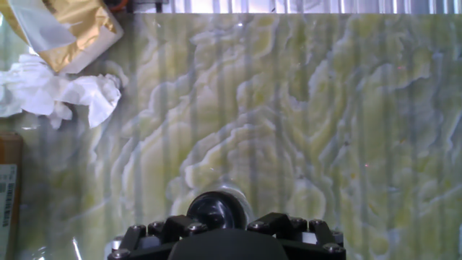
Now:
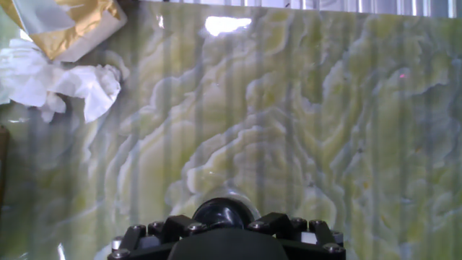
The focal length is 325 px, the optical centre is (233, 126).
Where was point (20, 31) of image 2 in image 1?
[28, 47]
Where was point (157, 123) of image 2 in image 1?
[156, 125]
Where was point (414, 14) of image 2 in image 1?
[395, 12]
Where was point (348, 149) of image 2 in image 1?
[335, 142]
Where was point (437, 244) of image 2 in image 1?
[424, 229]
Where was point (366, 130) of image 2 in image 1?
[351, 124]
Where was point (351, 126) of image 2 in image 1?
[337, 120]
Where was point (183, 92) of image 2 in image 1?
[178, 95]
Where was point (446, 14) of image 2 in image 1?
[427, 11]
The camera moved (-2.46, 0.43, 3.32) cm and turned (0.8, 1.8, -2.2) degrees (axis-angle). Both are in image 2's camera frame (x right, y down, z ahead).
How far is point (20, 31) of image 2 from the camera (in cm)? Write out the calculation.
Match in image 1: (28, 47)
Lens distortion: small
Without the rotation = (28, 47) rotated by (-0.8, -1.8, 2.2) degrees = (17, 42)
Shift in y = 42 - 31 = 11 px
Pixels from centre = 42 - 126 = -84 px
Depth = (focal length · move down - pixels from centre · move ahead) / shift = (325 · 0.43 - (-84) · 3.32) / 11 = (139.75 - (-278.88)) / 11 = 418.63 / 11 = 38.1 cm
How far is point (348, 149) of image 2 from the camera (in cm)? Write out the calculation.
Match in image 1: (335, 142)
Lens distortion: small
Without the rotation = (335, 142) rotated by (-0.8, -1.8, 2.2) degrees = (323, 150)
Shift in x = 323 - 348 = -25 px
Pixels from centre = 323 - 233 = 90 px
Depth = (focal length · move right - pixels from centre · move ahead) / shift = (325 · (-2.46) - 90 · 3.32) / (-25) = (-799.5 - 298.8) / (-25) = -1098.3 / (-25) = 43.9 cm
